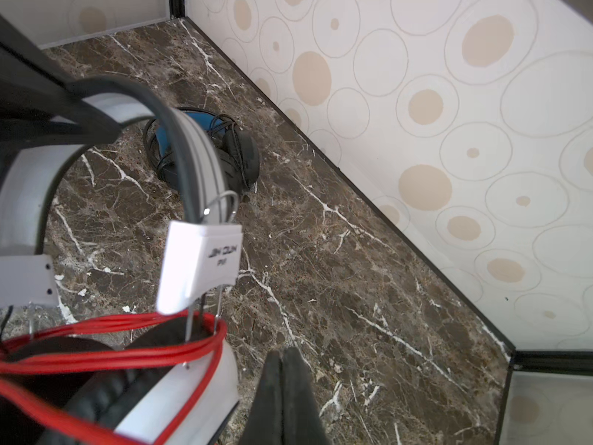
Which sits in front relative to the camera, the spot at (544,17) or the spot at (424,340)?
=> The spot at (544,17)
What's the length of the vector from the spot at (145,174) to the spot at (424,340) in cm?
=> Roughly 60.9 centimetres
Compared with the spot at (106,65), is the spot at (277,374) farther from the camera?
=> No
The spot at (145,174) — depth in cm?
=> Roughly 43.9 centimetres
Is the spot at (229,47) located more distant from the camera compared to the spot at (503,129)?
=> Yes
